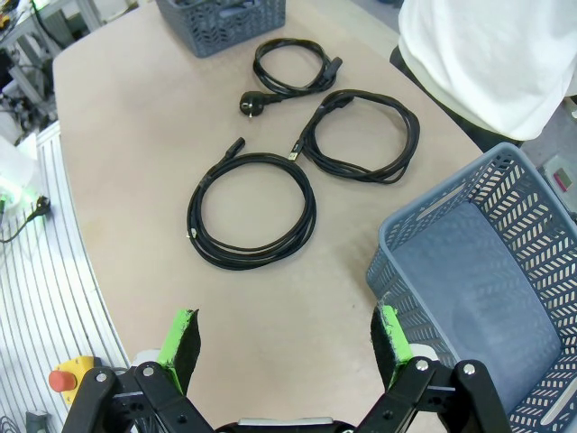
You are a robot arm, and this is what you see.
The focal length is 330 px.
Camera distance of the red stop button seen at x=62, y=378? 378 millimeters from the camera.
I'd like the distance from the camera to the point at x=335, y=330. It's about 363 millimeters away.
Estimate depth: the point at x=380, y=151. It's roughly 457 millimeters from the lens.
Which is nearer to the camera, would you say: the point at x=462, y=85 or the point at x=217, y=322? The point at x=217, y=322 is nearer.
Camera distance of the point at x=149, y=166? Roughly 461 millimeters from the viewpoint.
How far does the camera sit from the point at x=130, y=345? It's roughly 358 millimeters from the lens.
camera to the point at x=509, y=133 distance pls It's 434 millimeters away.
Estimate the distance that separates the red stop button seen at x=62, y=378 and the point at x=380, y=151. approx 600 millimeters
